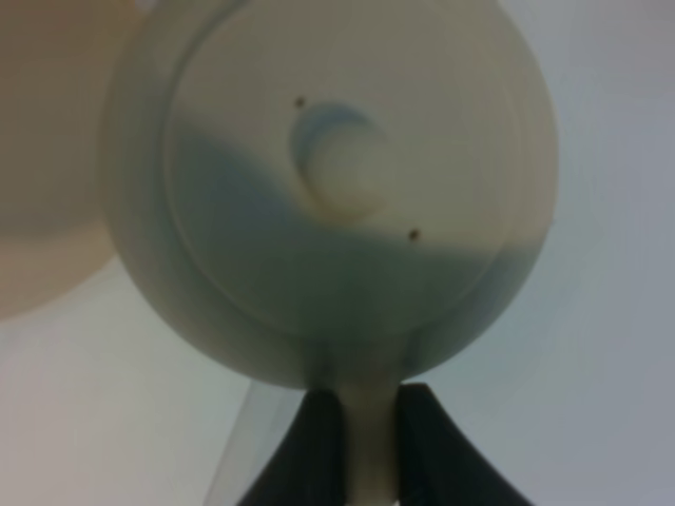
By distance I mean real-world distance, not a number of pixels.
**Question:** Straight-line distance, the point at (60, 304) to the point at (610, 331)?
**Answer:** 10.5 inches

**Question:** Which is closest to the camera between the point at (60, 401) and the point at (85, 474)?
**Answer:** the point at (60, 401)

**Question:** Which one is farther, camera-wise: the point at (60, 304) or the point at (627, 180)?
**Answer:** the point at (627, 180)

**Question:** distance camera the point at (26, 486)
**Answer:** 11.6 inches

**Question:** How far are the point at (60, 401) and the point at (26, 486) from each other?
**Answer:** 2.0 inches

**Question:** Please report the distance between the lens and the point at (610, 331).
**Answer:** 13.4 inches

**Question:** Camera distance of the point at (597, 93)?
**Answer:** 11.3 inches

